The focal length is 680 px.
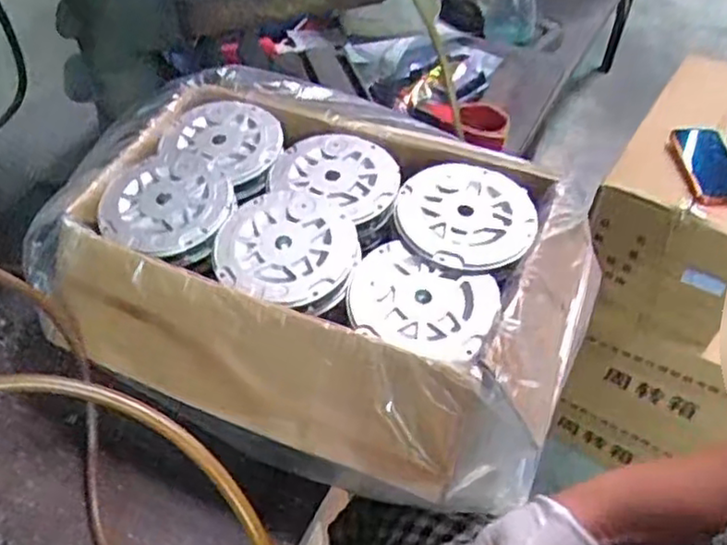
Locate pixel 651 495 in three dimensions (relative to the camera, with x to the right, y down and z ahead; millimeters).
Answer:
(207, 160, 502)

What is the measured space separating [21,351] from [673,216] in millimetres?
895

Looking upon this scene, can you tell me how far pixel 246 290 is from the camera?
2.051ft

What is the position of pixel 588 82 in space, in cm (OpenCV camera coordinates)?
(61.1, -51.6, 188.8)

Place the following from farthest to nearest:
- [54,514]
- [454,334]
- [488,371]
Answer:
[54,514] → [454,334] → [488,371]

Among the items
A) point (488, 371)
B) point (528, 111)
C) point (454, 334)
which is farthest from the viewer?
point (528, 111)

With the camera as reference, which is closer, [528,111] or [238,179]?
[238,179]

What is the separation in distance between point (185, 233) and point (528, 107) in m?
0.762

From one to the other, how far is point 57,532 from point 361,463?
0.332 meters

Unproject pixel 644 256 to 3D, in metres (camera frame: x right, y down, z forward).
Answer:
(0.417, -0.024, 1.040)

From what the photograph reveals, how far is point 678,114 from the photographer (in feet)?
3.820

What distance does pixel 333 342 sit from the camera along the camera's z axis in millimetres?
571

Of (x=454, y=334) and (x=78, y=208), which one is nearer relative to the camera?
(x=454, y=334)

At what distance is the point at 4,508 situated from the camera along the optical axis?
0.692 meters

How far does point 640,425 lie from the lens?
125.4cm

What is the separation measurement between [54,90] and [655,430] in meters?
1.130

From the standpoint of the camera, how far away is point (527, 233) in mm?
659

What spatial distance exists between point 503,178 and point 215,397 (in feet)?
1.171

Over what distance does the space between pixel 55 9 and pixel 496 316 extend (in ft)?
2.227

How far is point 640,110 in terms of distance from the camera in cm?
209.3

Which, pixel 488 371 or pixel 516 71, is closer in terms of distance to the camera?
pixel 488 371

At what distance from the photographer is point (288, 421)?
0.596 metres

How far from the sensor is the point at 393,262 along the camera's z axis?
0.645 m
